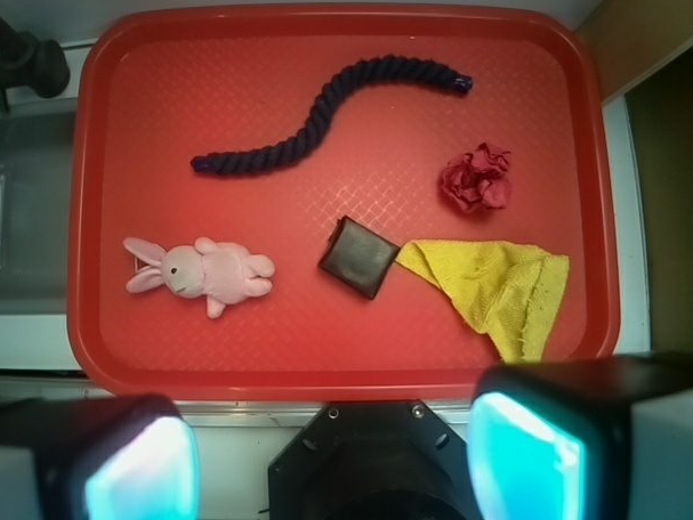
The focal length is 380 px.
How far is the small black box at (360, 256) from where the picture was taken, in millimetres? 249
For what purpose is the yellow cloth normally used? Wiping and cleaning surfaces.
Estimate depth: the red crumpled ball at (477, 179). Answer in millimetres. 257
Estimate depth: the pink bunny at (198, 270). Answer in millimetres. 237
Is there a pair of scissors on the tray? No, there is not.
What's the depth of the red tray at (329, 367) in this frame, in millimetres? 262
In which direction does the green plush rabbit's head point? The rabbit is pink, and its head points left.
